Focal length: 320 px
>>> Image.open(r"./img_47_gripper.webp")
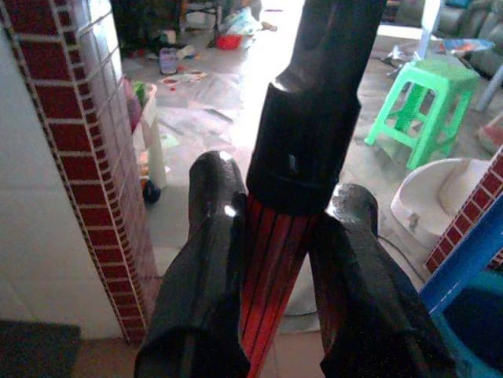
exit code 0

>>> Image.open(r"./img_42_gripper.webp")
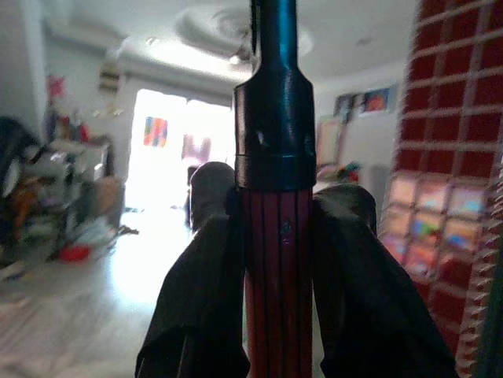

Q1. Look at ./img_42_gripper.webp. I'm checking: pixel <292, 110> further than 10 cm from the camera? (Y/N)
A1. N

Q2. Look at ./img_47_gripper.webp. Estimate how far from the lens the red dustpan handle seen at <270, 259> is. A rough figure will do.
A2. The red dustpan handle seen at <270, 259> lies at roughly 9 cm from the camera.

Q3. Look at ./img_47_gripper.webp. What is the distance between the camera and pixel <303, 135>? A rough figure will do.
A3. The z-distance from the camera to pixel <303, 135> is 7 cm.

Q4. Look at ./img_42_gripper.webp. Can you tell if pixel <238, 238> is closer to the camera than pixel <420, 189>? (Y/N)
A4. Y

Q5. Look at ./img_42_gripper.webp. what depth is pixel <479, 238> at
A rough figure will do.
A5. The distance between the lens and pixel <479, 238> is 44 cm.

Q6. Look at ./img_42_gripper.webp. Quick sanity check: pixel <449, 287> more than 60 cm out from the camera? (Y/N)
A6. N

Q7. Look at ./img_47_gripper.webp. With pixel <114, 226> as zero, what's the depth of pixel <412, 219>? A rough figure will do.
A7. The depth of pixel <412, 219> exceeds that of pixel <114, 226> by 58 cm.

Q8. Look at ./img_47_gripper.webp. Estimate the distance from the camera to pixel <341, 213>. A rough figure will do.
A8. The distance from the camera to pixel <341, 213> comes out to 8 cm.

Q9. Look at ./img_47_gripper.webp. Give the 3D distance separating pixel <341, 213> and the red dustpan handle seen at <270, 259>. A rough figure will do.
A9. Measured in 3D, the distance from pixel <341, 213> to the red dustpan handle seen at <270, 259> is 2 cm.

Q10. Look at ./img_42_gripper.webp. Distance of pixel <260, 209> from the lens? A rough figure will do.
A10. Pixel <260, 209> lies at roughly 9 cm from the camera.

